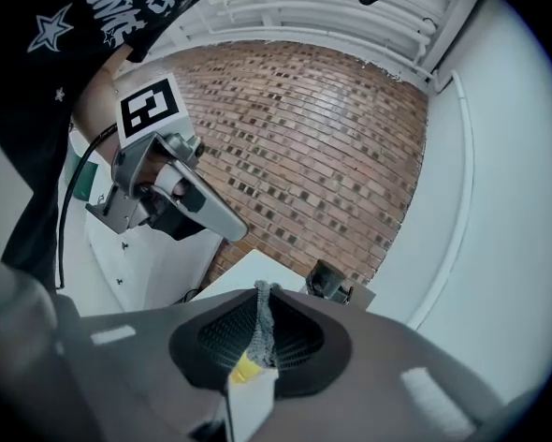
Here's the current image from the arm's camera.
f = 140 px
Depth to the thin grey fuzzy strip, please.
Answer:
3.8 in
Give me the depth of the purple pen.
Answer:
not in the image
